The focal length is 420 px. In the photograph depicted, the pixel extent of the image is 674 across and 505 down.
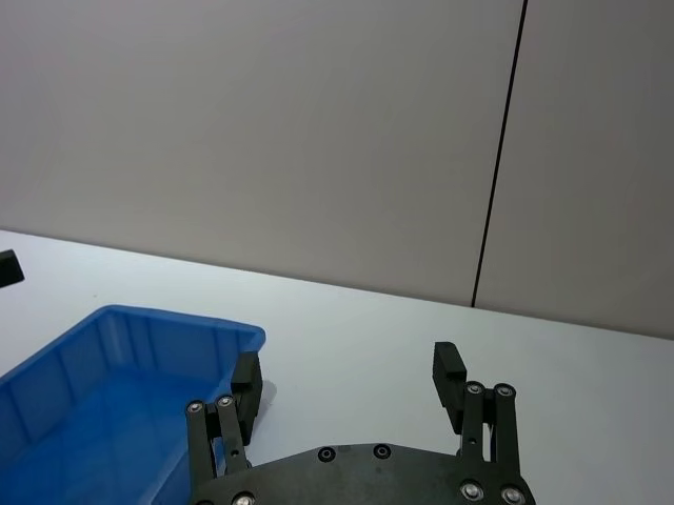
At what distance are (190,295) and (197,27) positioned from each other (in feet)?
1.154

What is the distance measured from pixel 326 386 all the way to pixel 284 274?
0.248m

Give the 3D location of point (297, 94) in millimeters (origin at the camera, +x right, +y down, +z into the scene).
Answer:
(-48, -201, 523)

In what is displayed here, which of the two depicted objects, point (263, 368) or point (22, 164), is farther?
point (22, 164)

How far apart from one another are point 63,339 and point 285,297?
0.274 m

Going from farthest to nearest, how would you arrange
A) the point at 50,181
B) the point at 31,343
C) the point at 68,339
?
the point at 50,181
the point at 31,343
the point at 68,339

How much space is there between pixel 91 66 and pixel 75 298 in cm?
32.8

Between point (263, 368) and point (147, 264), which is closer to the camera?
point (263, 368)

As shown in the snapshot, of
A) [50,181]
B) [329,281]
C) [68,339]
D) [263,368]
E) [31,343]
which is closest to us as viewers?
[68,339]

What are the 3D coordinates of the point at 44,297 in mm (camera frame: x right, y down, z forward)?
(-398, 61, 564)

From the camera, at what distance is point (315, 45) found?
19.46 inches

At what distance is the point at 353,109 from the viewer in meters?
0.511

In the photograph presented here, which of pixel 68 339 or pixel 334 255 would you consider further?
pixel 334 255

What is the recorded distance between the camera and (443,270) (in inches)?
22.12

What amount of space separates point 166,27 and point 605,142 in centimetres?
54.5

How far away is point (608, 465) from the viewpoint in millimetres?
341

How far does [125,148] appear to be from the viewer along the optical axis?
624 mm

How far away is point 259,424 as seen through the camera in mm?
376

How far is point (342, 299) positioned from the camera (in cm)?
57.6

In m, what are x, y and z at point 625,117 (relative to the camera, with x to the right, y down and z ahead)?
(0.300, -0.141, 0.425)

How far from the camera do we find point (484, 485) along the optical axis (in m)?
0.093

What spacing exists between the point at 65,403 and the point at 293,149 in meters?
0.379

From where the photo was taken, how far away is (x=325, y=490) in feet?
0.306
